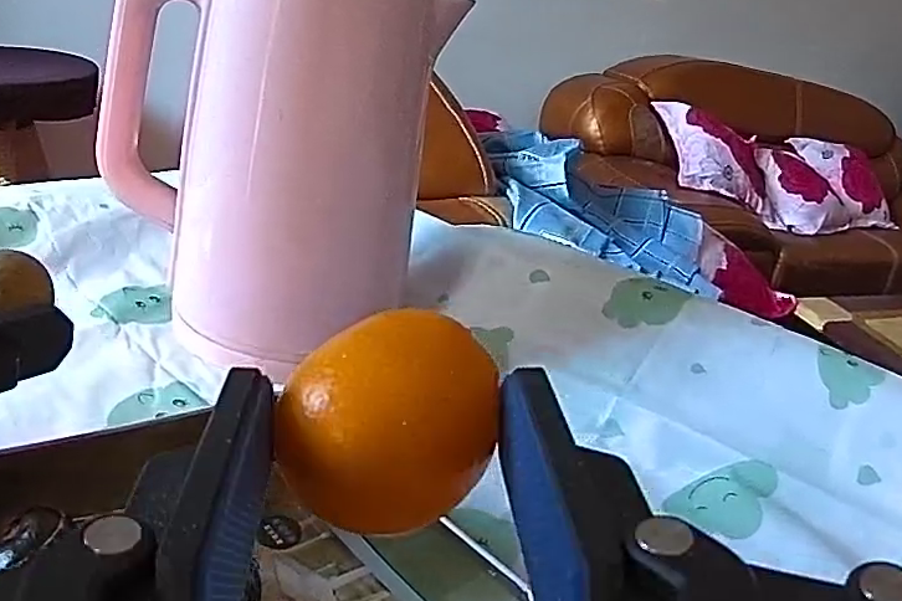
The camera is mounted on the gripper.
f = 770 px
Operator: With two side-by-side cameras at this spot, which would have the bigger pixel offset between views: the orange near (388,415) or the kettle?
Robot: The orange
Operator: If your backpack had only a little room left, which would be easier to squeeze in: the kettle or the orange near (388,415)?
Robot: The orange
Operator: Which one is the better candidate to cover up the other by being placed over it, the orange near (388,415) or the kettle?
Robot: The kettle
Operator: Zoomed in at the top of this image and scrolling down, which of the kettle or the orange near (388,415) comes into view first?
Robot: The kettle
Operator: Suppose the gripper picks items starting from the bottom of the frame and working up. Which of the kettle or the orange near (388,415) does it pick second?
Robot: The kettle
